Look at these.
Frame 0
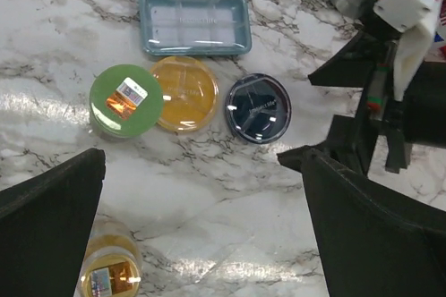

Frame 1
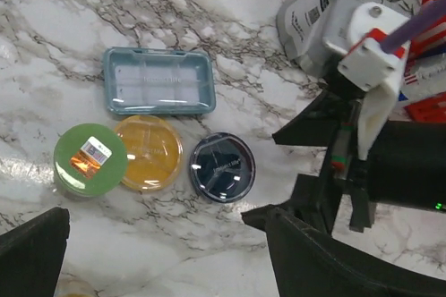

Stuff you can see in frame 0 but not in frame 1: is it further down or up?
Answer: Down.
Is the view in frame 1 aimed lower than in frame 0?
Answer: No.
